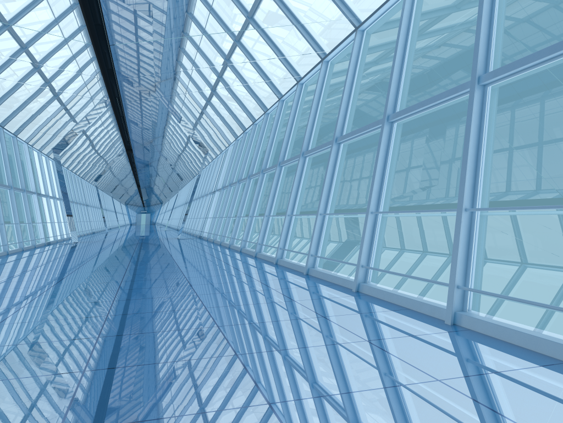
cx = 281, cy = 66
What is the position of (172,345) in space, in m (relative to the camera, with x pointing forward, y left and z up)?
(3.62, 0.84, -2.16)

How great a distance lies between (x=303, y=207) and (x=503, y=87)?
31697mm

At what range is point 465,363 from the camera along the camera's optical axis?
117 inches

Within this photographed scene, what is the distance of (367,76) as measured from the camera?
39447mm

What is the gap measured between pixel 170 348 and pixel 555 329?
50.0m

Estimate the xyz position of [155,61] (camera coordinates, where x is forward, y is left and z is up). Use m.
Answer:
(8.60, 2.32, 0.08)

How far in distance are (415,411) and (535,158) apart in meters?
50.8

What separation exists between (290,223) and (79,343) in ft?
21.0

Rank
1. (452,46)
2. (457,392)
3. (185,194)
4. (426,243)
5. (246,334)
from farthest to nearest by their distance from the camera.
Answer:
(452,46), (185,194), (426,243), (246,334), (457,392)

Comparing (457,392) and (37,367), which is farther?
(37,367)

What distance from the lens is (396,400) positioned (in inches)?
95.5

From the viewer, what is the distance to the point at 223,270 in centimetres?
858

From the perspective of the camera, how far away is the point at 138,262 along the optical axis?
1078 centimetres

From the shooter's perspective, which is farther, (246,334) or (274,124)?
(274,124)

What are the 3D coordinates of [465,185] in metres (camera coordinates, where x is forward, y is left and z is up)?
(4.42, -1.75, -1.13)

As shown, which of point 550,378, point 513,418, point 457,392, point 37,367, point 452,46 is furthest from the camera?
point 452,46

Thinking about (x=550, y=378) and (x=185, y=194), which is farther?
(x=185, y=194)

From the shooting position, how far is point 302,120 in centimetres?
3083

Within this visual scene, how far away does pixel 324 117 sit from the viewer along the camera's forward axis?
3251cm

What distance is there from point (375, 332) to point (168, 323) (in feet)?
6.36

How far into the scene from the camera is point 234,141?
22580 mm

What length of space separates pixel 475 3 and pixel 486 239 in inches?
958

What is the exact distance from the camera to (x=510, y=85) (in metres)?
48.3
